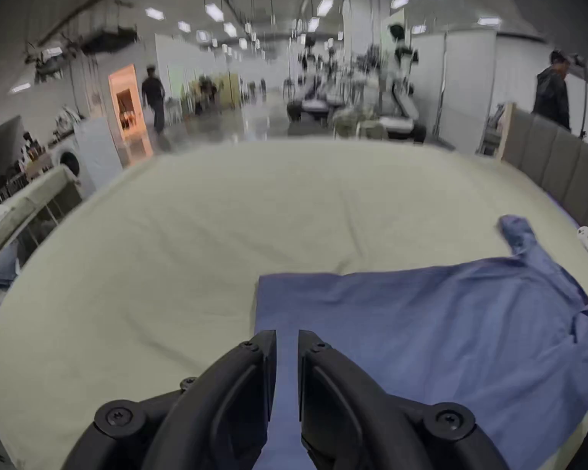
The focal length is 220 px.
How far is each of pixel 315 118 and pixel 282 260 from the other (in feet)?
11.886

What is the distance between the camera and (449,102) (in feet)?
7.165

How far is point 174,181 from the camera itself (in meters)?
0.545

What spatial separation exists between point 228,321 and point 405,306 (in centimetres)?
19.8

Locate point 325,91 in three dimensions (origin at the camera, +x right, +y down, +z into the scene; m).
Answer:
(0.725, -3.193, 4.131)

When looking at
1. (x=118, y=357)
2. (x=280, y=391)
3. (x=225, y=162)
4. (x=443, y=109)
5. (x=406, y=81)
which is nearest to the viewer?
(x=280, y=391)

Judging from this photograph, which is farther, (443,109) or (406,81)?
(443,109)

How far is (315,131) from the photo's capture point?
2.861 meters

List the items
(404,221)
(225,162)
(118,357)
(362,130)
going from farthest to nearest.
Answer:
(362,130) → (225,162) → (404,221) → (118,357)

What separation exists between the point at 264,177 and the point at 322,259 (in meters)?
0.307

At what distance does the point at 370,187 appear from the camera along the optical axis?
1.524 feet

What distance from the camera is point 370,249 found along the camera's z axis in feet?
1.001

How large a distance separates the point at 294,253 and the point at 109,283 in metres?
0.299

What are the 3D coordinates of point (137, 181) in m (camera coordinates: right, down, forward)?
(-0.523, -0.184, 0.589)

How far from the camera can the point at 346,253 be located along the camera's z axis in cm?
29.9

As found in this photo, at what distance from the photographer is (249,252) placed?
1.004ft

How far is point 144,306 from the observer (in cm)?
22.8

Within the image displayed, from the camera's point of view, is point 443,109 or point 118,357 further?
point 443,109

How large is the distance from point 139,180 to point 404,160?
88.0 cm

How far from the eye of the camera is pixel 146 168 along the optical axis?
2.278ft

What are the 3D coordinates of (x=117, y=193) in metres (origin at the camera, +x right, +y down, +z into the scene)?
(-0.559, -0.136, 0.533)

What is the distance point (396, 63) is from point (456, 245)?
8.033 ft

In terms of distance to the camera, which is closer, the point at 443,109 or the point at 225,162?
the point at 225,162
